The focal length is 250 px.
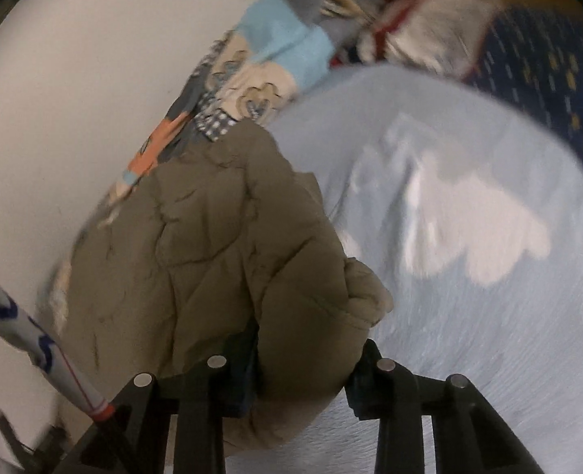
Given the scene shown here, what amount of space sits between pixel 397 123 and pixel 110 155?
1018mm

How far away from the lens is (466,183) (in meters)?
0.17

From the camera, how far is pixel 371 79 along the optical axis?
0.37 meters

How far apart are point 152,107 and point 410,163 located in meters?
0.92

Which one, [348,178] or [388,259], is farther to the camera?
[348,178]

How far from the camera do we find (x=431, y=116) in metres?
0.24

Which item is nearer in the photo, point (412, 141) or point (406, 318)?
point (406, 318)

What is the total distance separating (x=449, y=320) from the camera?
0.13 meters

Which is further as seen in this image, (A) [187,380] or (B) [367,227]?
(B) [367,227]

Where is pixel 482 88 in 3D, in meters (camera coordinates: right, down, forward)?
(0.255, -0.207, 0.219)

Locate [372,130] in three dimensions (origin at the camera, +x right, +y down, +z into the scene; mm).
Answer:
(100, -135, 284)

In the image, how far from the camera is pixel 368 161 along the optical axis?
0.828 feet

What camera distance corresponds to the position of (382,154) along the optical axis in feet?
0.81

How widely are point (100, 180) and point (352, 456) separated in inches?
46.16

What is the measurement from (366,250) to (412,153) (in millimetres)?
118

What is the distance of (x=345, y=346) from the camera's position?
3.12 inches

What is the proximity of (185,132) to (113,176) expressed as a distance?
0.63 metres

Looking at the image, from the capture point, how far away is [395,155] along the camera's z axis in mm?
236

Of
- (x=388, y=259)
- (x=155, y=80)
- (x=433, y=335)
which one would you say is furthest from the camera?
(x=155, y=80)

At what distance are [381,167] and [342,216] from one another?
6.7cm

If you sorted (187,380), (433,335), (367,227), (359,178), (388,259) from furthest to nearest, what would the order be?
1. (359,178)
2. (367,227)
3. (388,259)
4. (433,335)
5. (187,380)

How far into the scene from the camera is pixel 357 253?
0.661ft

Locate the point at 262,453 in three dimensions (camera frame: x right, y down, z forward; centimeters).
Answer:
(-2.5, 17.0, 14.3)
